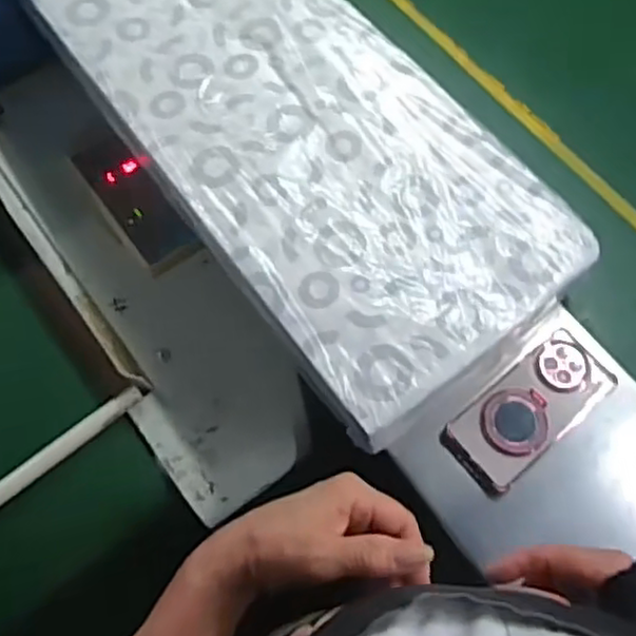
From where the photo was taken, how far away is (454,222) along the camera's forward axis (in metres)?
0.654

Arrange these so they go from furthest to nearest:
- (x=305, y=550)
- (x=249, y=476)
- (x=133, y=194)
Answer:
(x=133, y=194) → (x=249, y=476) → (x=305, y=550)

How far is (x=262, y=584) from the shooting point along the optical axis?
0.392m

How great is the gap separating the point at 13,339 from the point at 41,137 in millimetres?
314

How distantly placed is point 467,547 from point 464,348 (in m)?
0.181

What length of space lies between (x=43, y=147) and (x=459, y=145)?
51.3cm

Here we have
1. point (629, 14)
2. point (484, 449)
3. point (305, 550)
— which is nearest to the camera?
point (305, 550)

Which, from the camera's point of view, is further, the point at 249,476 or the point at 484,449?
the point at 249,476

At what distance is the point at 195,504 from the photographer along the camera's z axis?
728mm

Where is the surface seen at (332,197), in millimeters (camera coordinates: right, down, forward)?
(15, -116, 671)

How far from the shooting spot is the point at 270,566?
1.266 feet

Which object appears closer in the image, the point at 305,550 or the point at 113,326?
the point at 305,550

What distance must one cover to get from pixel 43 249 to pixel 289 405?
33.9cm

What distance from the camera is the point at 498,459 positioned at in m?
0.646

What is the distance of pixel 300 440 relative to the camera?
76.6cm

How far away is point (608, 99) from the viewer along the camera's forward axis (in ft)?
5.327

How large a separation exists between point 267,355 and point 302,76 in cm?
30.1

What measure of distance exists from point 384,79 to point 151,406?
417 millimetres

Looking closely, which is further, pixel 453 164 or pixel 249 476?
pixel 249 476

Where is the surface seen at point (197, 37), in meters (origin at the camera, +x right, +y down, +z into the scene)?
(-0.130, -0.304, 0.752)

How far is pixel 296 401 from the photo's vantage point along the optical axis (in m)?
0.775

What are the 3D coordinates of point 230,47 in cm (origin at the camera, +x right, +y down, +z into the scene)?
(-9.4, -29.1, 74.7)

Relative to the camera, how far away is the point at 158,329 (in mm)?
794
